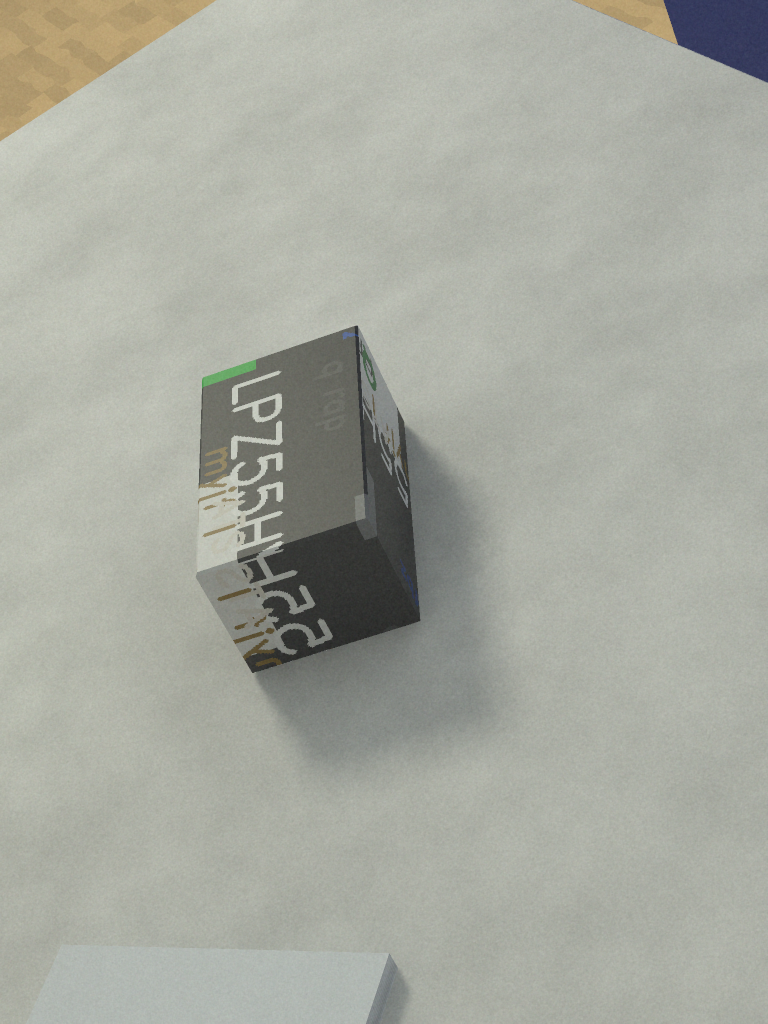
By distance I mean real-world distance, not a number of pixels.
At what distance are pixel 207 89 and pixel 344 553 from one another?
347 mm

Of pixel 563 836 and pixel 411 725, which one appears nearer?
pixel 563 836

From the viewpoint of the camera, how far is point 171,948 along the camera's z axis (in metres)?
0.54

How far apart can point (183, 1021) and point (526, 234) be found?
30.3 centimetres

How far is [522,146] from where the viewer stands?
30.06 inches

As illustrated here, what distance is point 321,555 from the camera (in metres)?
0.59

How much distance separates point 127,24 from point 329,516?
2714 mm

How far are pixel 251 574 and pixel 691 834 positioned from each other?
0.465 feet

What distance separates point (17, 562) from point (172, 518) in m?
0.05

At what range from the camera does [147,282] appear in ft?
2.59

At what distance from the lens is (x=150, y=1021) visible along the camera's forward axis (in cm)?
52.9

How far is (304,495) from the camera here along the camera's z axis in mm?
598

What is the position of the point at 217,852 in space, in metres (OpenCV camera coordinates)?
(-0.042, 0.087, 0.570)

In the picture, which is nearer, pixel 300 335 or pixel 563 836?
pixel 563 836

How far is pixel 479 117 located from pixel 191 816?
31.1cm

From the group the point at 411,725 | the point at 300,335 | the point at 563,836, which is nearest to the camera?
the point at 563,836

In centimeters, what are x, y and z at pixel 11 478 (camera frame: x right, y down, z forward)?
(-12.2, -1.1, 73.0)

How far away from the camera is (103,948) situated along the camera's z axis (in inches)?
21.72

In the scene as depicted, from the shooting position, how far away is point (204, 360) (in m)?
0.74

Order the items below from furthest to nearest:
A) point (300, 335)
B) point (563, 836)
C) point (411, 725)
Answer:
1. point (300, 335)
2. point (411, 725)
3. point (563, 836)

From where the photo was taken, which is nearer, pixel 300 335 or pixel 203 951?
pixel 203 951

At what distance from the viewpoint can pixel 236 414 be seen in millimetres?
638

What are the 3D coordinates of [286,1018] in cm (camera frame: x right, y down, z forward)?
(-2.2, 11.6, 51.4)
